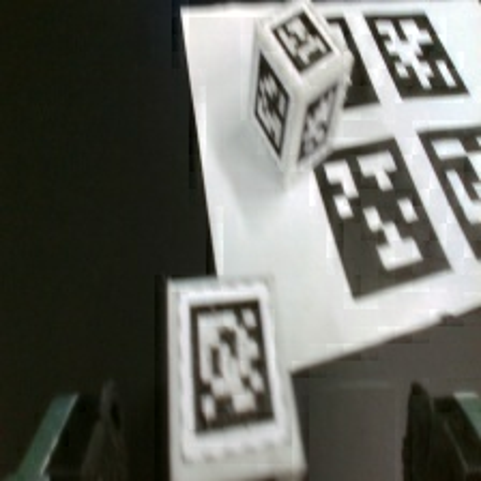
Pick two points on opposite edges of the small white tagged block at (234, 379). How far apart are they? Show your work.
Real span ~ 2.9 cm
Opposite edges: (171, 381), (289, 379)
Span in pixels = sqrt((289 - 171)**2 + (381 - 379)**2) = 118 px
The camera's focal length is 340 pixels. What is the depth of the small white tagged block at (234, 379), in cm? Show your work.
Distance = focal length * real span / span in pixels = 340 * 2.9 / 118 = 8.4 cm
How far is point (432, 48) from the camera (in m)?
0.21
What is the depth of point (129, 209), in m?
0.14
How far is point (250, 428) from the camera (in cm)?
8.0
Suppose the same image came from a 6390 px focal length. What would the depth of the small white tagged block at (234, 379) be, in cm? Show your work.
Distance = focal length * real span / span in pixels = 6390 * 2.9 / 118 = 157.0 cm
